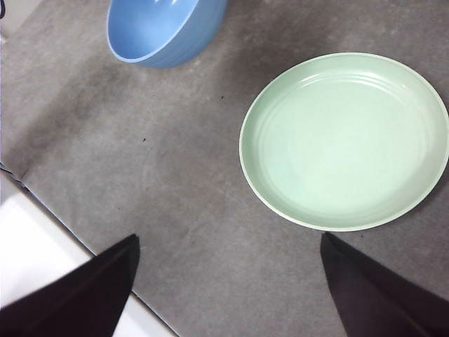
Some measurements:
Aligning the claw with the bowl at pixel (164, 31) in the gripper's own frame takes three inches to the left and three inches up.
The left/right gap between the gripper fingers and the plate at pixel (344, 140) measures five inches to the right.
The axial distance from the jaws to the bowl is fourteen inches.
